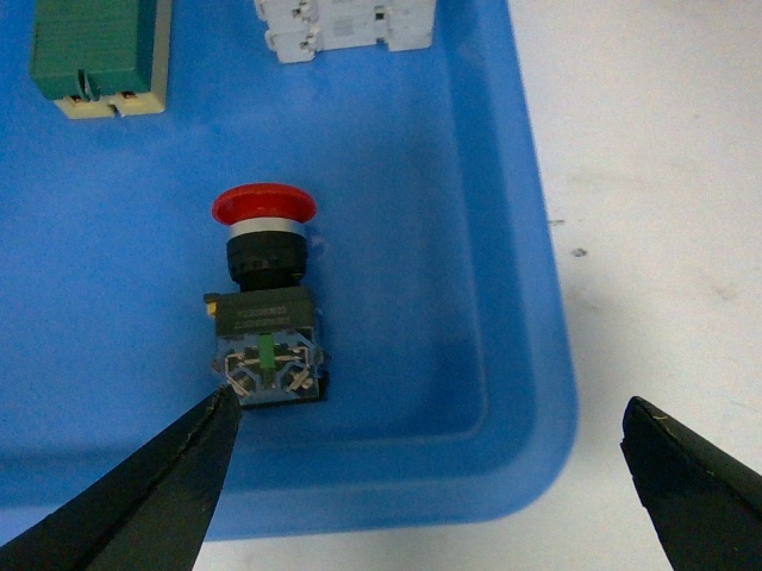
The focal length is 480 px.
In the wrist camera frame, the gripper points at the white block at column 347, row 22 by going up.
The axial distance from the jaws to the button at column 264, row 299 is 2.2 inches.
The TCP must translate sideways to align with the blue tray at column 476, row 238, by 1.2 inches to the right.
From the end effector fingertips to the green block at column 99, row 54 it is 7.4 inches.
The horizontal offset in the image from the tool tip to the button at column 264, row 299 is 1.8 inches to the left.
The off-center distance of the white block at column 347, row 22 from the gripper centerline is 0.9 inches to the left.
